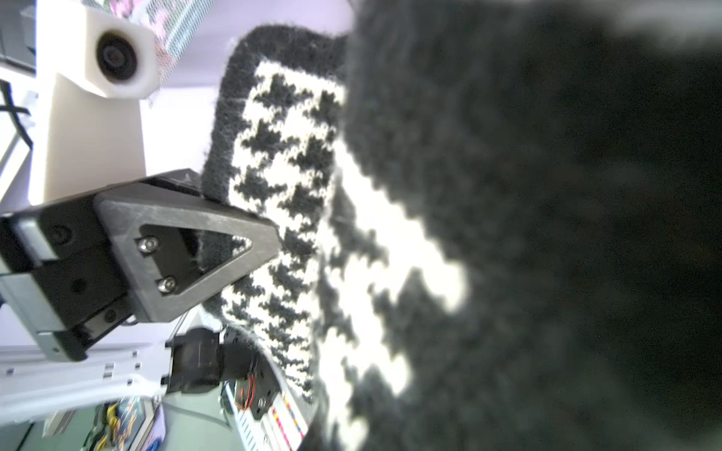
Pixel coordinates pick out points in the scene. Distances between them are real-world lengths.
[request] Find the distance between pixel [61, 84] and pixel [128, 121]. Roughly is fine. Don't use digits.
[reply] Three centimetres.
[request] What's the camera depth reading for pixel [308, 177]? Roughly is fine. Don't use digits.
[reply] Ten centimetres.
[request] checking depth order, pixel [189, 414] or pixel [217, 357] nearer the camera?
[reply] Pixel [217, 357].
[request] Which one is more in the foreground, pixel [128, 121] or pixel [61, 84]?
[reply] Pixel [61, 84].
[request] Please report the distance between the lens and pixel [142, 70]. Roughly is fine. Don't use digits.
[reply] Twelve centimetres.
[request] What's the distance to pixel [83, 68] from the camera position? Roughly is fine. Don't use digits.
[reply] Ten centimetres.
